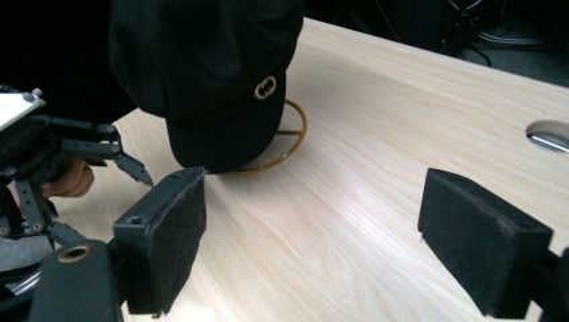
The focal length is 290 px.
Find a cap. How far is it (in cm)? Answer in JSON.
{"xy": [201, 51], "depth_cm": 23.9}
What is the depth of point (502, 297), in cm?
6.7
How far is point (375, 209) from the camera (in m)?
0.311
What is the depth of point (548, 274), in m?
0.061
